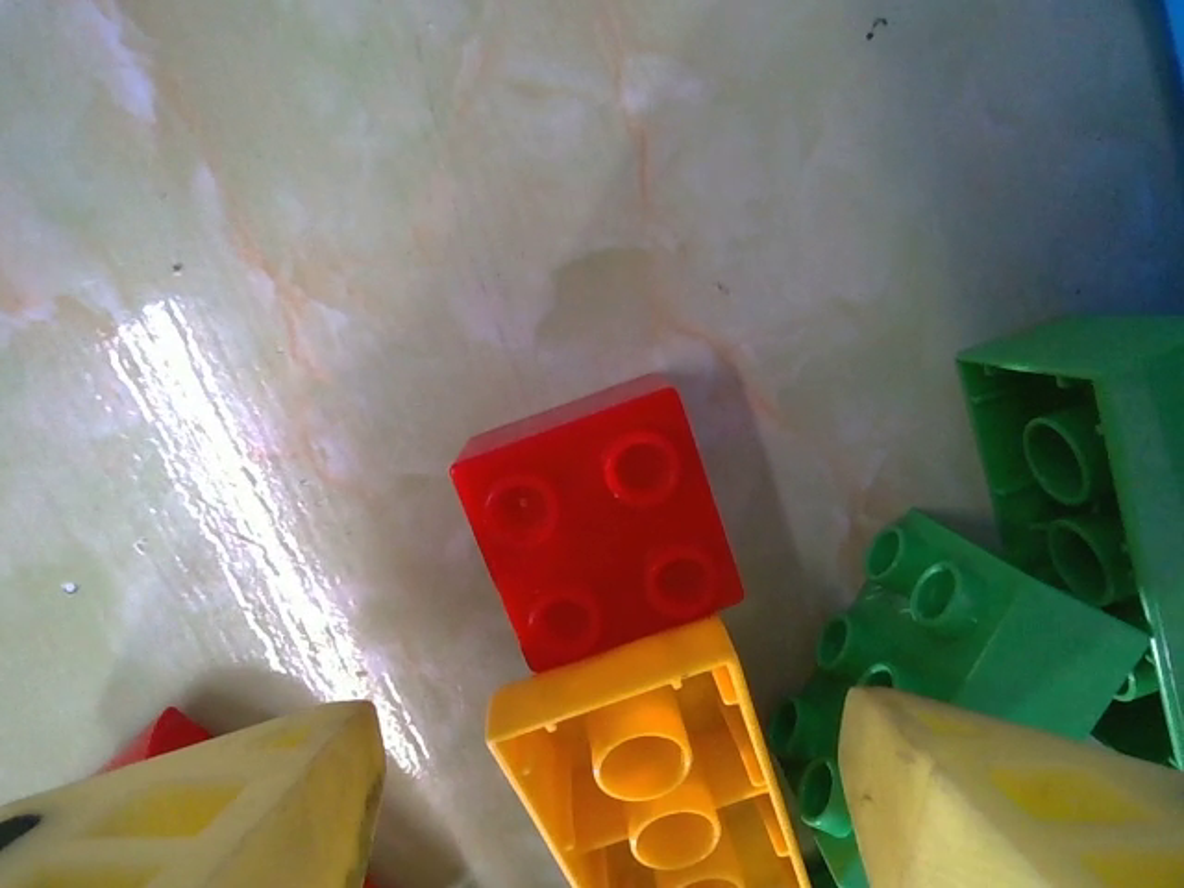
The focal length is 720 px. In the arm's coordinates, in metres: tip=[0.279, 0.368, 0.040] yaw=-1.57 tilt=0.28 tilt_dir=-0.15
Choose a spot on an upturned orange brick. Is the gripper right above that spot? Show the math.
Upturned orange brick: at (650, 766)
Going straight down, the gripper lands at: (610, 727)
Gap right in the image ≈ 0.005 m
Gap up in the image ≈ -0.007 m
Image right, in the arm's axes = (cos(yaw), sin(yaw)) = (cos(-1.57), sin(-1.57)) = (0.001, -1.000)
Image up, in the arm's axes = (-sin(yaw), cos(yaw)) = (1.000, 0.001)
Move = gap right · image right + gap up · image up = 0.005 · (0.001, -1.000) + (-0.007) · (1.000, 0.001) = (-0.007, -0.005) m
New position = tip + move = (0.279, 0.368) + (-0.007, -0.005) = (0.272, 0.363) m
Distance to move = √((-0.007)² + (-0.005)²) = 0.009 m
Lined up (within 0.02 m)? 0.009 < 0.02, so yes
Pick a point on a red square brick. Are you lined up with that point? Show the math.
Red square brick: at (594, 518)
Going straight down, the gripper lands at: (610, 727)
Gap right in the image ≈ -0.001 m
Gap up in the image ≈ 0.027 m
Image right, in the arm's axes = (cos(yaw), sin(yaw)) = (cos(-1.57), sin(-1.57)) = (0.001, -1.000)
Image up, in the arm's axes = (-sin(yaw), cos(yaw)) = (1.000, 0.001)
Move = gap right · image right + gap up · image up = -0.001 · (0.001, -1.000) + 0.027 · (1.000, 0.001) = (0.027, 0.001) m
New position = tip + move = (0.279, 0.368) + (0.027, 0.001) = (0.306, 0.369) m
Distance to move = √(0.027² + 0.001²) = 0.027 m
Lined up (within 0.02 m)? 0.027 ≥ 0.02, so no
